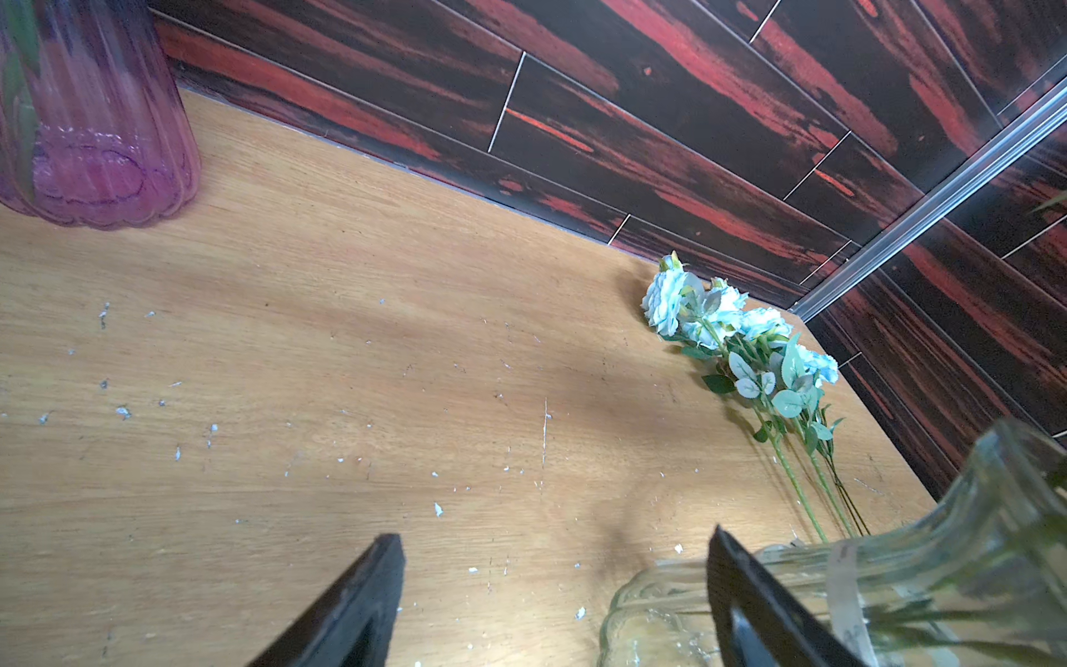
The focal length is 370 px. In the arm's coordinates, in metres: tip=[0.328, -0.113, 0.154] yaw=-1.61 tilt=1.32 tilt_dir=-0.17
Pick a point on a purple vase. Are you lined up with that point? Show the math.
Purple vase: at (105, 151)
Where the gripper would land if it went straight down: (412, 650)
Offset right in the picture ≈ -0.238 m
Offset up in the picture ≈ 0.189 m
Picture right, in the arm's axes = (cos(yaw), sin(yaw)) = (cos(-1.61), sin(-1.61)) = (-0.039, -0.999)
Picture up, in the arm's axes = (-sin(yaw), cos(yaw)) = (0.999, -0.039)
Move = offset right × picture right + offset up × picture up = -0.238 × (-0.039, -0.999) + 0.189 × (0.999, -0.039) = (0.198, 0.230) m
Target = tip + move = (0.328, -0.113) + (0.198, 0.230) = (0.526, 0.117) m
Distance to move = √(0.198² + 0.230²) = 0.303 m
Lined up (within 0.02 m)? 0.303 ≥ 0.02, so no
